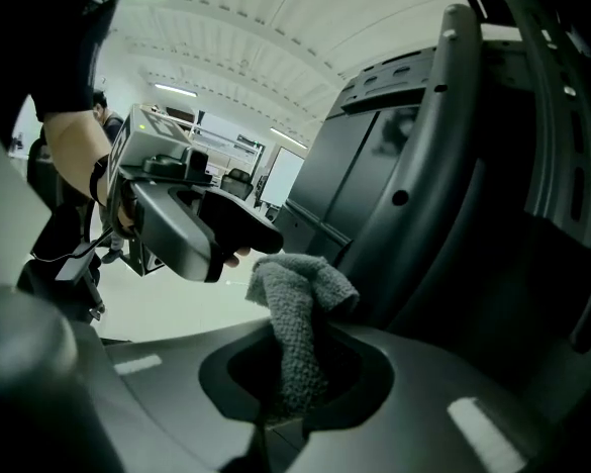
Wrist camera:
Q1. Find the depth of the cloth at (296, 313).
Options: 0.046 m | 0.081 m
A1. 0.081 m

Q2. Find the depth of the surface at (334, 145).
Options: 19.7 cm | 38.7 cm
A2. 38.7 cm

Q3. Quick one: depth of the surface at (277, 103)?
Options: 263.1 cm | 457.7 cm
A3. 263.1 cm

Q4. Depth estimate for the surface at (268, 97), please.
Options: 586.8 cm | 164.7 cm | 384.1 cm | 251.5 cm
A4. 251.5 cm

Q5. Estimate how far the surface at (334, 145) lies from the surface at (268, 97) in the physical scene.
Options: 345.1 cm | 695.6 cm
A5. 345.1 cm

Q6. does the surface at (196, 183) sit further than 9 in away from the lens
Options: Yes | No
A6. No

